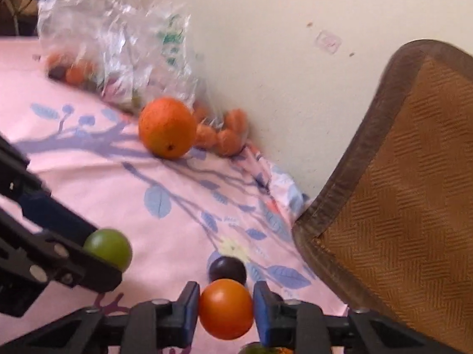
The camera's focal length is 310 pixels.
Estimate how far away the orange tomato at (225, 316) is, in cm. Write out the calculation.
Real size ≈ 2.8 cm
Opposite edges: (223, 278), (227, 340)
Apparent size = sqrt((227 - 223)^2 + (340 - 278)^2) = 62 px
Distance = focal length * real size / apparent size = 310 * 2.8 / 62 = 14.0 cm
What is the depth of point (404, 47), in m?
0.296
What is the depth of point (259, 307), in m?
0.117
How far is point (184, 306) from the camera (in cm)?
11.0
